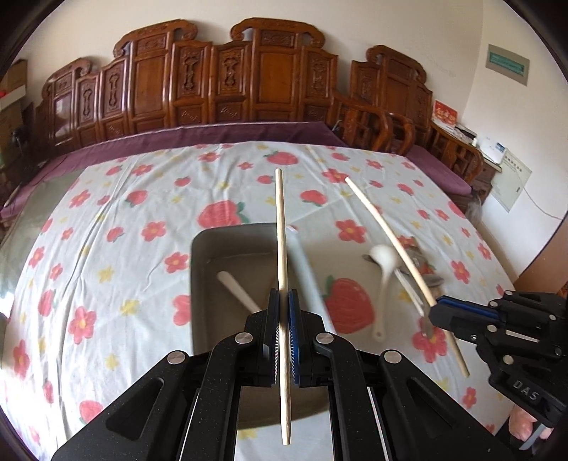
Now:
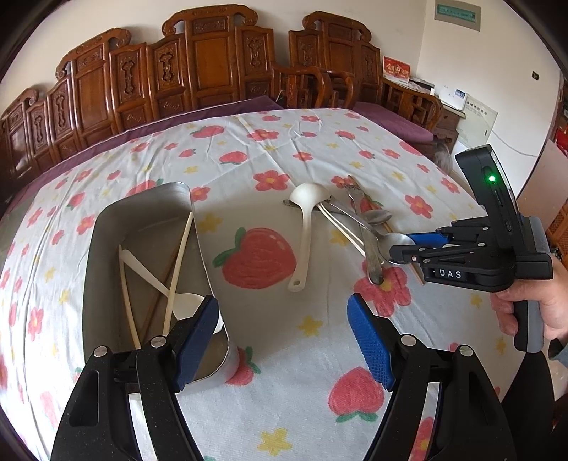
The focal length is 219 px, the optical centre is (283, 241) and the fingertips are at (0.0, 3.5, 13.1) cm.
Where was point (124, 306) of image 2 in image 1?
[215, 330]
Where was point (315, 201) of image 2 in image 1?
[393, 266]
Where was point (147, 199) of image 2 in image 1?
[247, 232]
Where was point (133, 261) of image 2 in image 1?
[235, 288]
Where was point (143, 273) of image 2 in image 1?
[247, 302]
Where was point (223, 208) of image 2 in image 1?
[312, 251]
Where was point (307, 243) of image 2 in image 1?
[385, 299]
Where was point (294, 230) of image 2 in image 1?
[372, 284]
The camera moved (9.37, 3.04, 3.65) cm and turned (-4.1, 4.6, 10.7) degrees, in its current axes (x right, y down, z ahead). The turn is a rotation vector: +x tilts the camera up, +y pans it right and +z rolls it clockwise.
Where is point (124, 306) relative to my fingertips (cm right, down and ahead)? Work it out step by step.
Same point in image 1: (215, 330)
Lens distortion: too large to triangulate
Depth ≈ 17.5 cm
Right of the camera ≈ -16.5 cm
Down from the camera ≈ 6.7 cm
Offset = (right, down, depth) − fingertips = (-16.5, 6.7, 17.5) − (0.0, 3.5, 13.1) = (-16.5, 3.2, 4.4) cm
Would closing now pinch that exact spot? no
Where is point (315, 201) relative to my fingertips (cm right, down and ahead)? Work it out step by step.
Same point in image 1: (393, 266)
Lens distortion: too large to triangulate
Depth ≈ 25.7 cm
Right of the camera = (x − centre x) × depth ÷ focal length = (315 − 283) × 25.7 ÷ 219 = 3.8 cm
Down from the camera = (y − centre y) × depth ÷ focal length = (201 − 241) × 25.7 ÷ 219 = -4.7 cm
Offset = (right, down, depth) − fingertips = (3.8, -4.7, 25.7) − (0.0, 3.5, 13.1) = (3.8, -8.2, 12.6) cm
Would closing now pinch that exact spot? no
